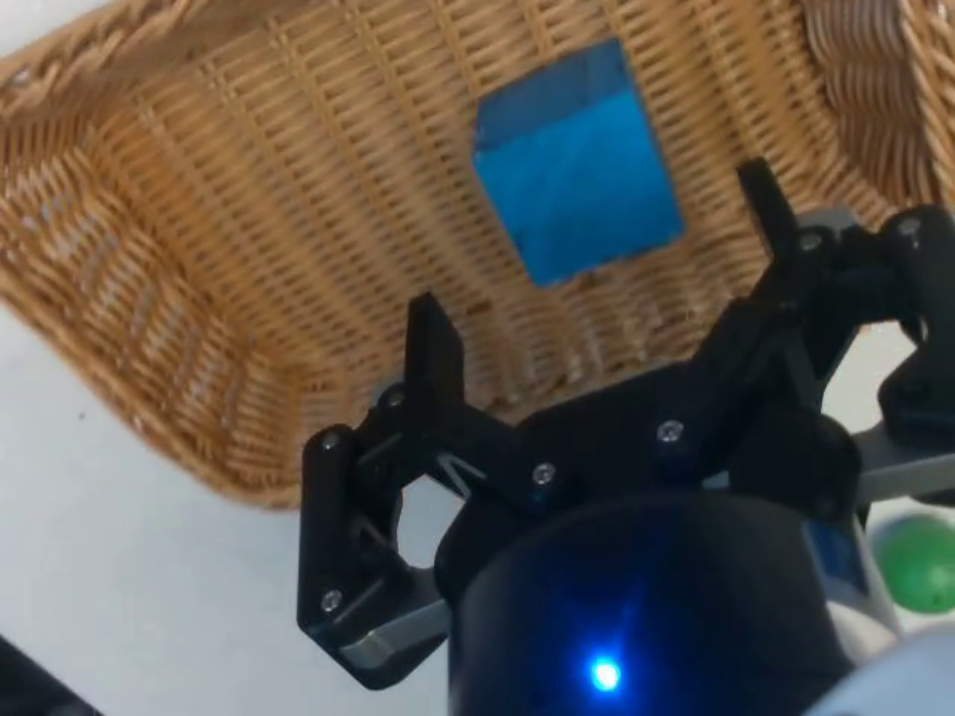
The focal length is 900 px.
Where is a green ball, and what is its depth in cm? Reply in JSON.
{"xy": [916, 545], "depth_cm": 40.8}
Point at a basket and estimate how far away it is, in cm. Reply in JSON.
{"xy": [240, 179], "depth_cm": 32.9}
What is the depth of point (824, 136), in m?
0.31
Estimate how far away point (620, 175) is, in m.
0.26
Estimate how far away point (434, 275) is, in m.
0.35
